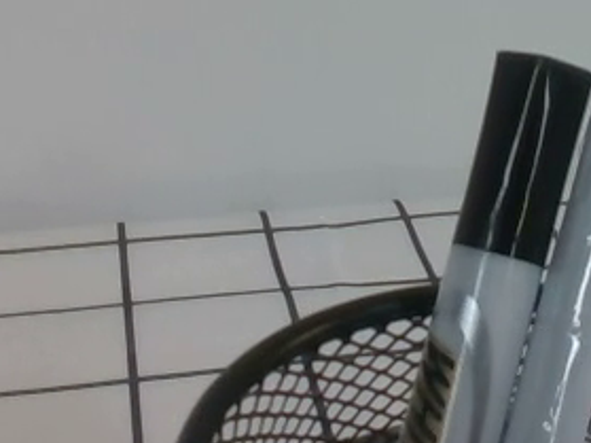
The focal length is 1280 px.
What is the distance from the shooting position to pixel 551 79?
0.601 ft

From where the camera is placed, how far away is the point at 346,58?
44.5 centimetres

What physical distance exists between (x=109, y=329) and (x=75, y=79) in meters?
0.09

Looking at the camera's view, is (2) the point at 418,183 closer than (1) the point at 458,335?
No

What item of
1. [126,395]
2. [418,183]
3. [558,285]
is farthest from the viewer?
[418,183]

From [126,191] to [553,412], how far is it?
294 mm

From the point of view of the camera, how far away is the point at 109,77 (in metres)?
0.44

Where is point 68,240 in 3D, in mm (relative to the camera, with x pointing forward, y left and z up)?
(450, 77, -6)

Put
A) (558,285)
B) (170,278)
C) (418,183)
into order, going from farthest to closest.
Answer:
(418,183)
(170,278)
(558,285)

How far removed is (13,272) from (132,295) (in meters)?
0.04

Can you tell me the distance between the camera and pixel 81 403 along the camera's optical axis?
364 millimetres

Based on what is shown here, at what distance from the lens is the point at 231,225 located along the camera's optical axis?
1.499ft

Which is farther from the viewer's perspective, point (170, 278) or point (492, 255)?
point (170, 278)

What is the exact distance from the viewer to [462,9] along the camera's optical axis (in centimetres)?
44.3

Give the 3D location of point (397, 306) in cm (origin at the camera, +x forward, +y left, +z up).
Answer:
(20.7, -1.6, -1.4)

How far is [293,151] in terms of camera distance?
0.46m

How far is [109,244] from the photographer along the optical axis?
44.6cm

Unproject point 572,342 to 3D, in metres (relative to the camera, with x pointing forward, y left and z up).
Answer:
(0.181, -0.039, -0.017)

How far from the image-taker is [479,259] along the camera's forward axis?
0.608 ft

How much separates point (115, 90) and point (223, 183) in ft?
0.17

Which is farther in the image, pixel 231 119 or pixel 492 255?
pixel 231 119

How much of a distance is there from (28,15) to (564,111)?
275mm

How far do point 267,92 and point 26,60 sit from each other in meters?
0.08
